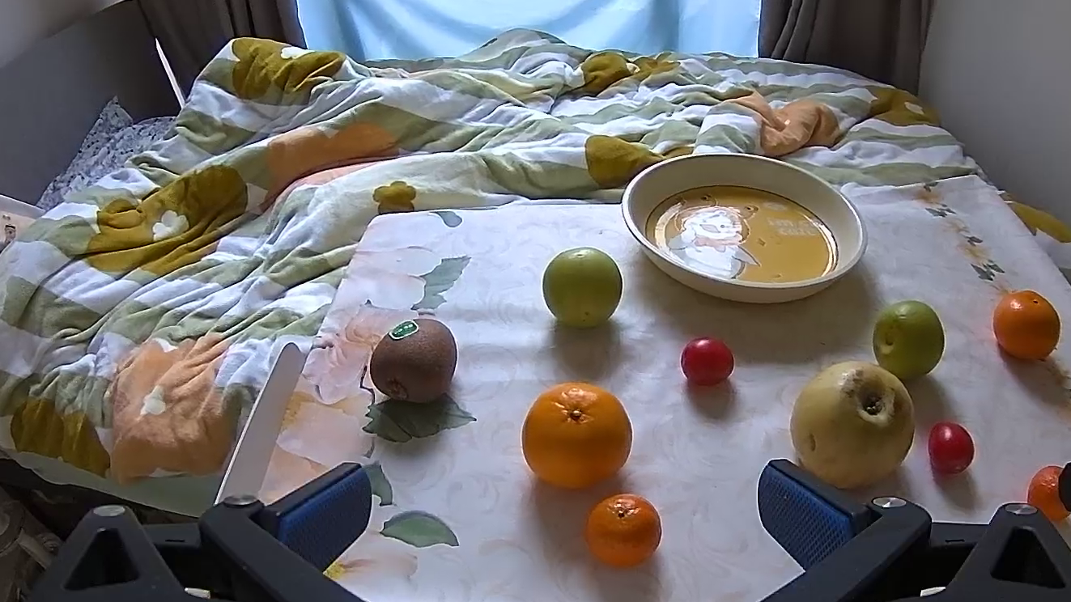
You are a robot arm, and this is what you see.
Which way should the bowl at (718, 219) slide to reach the nearer side edge of the photo, left or right?

Right.

Looking through the camera, which side of the kiwi does the large orange at (574, 428) not sit on, left or right?

Left.

Would pushing the kiwi away from the large orange at (574, 428) send it rightward in this image?

No.

